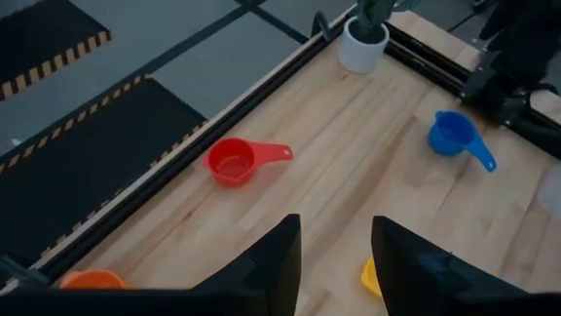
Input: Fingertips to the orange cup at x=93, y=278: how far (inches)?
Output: 16.7in.
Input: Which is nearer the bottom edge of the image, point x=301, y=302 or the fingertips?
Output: Point x=301, y=302.
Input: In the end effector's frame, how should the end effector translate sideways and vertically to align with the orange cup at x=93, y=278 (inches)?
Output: Left by 11.5in / down by 7.9in.
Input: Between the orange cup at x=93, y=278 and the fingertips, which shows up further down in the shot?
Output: The orange cup at x=93, y=278.
